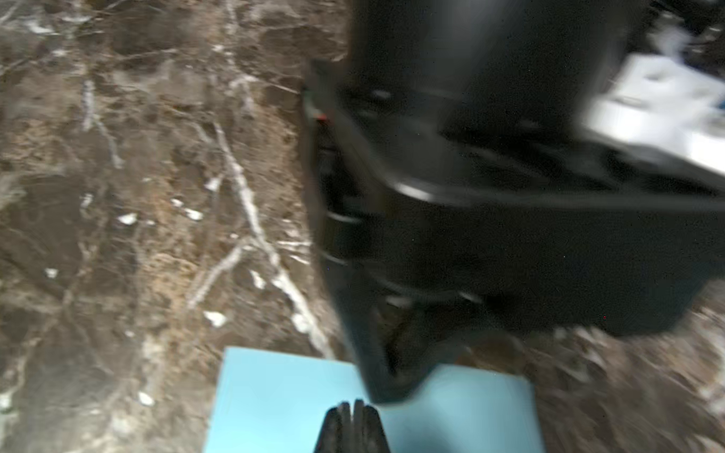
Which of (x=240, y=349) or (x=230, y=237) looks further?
(x=230, y=237)

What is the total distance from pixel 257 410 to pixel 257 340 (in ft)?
0.081

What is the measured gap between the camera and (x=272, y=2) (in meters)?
0.297

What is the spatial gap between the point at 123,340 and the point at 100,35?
225 mm

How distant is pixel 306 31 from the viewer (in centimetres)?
27.8

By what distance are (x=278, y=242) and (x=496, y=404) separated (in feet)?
0.371

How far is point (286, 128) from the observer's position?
21.6 centimetres

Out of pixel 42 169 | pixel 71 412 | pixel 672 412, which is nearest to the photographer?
pixel 71 412

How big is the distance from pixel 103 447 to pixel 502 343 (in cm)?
15.6

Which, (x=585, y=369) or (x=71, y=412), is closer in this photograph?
(x=71, y=412)

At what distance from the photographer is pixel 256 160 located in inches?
7.84

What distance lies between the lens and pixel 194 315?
0.149 meters

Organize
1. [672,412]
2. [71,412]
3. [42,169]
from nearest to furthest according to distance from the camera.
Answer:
[71,412], [672,412], [42,169]

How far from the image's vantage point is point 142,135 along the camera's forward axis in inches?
7.90

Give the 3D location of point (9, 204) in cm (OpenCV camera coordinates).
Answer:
(-17.4, -1.0, 16.8)

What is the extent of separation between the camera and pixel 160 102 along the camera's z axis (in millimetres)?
217

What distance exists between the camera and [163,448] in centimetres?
12.4

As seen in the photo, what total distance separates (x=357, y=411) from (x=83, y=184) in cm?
18.0

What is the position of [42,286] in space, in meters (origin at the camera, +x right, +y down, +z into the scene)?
(-0.138, 0.024, 0.149)

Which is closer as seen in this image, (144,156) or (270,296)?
(270,296)

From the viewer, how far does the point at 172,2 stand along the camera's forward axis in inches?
11.10

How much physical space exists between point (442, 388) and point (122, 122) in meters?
0.219

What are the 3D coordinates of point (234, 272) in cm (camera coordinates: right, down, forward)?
(-5.9, 2.0, 16.2)
